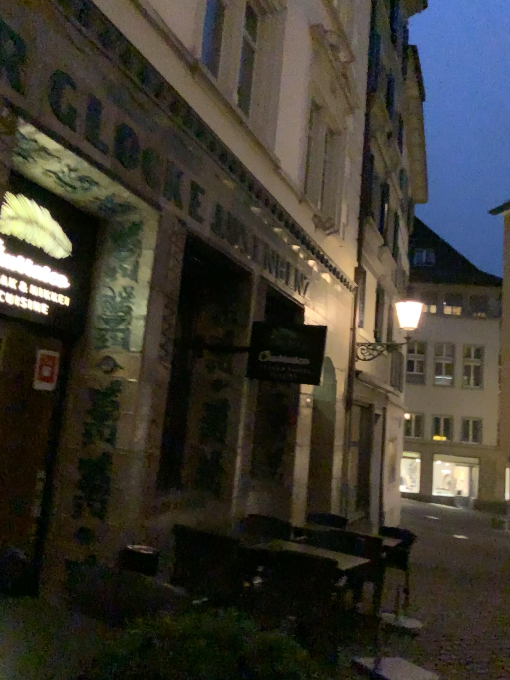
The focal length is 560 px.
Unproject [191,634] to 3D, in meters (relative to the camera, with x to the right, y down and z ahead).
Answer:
(-0.15, 0.72, 1.35)

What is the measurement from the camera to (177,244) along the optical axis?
4707 millimetres

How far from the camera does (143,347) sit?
13.8ft

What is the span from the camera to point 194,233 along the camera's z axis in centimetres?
488

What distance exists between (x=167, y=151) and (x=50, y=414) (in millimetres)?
2286

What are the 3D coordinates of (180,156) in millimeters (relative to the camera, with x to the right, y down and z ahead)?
(-616, -1477, 4711)

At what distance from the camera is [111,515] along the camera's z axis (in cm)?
417

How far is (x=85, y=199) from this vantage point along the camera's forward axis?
393 cm

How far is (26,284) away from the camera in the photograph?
3.79m

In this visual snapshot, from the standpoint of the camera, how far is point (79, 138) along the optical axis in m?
3.61

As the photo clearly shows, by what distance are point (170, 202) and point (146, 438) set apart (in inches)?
75.1

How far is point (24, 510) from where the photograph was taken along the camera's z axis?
4.40 m

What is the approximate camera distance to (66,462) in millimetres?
4203

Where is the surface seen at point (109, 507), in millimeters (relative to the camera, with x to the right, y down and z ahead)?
(-1075, 1294, 4156)

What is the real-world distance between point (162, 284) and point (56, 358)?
101 cm
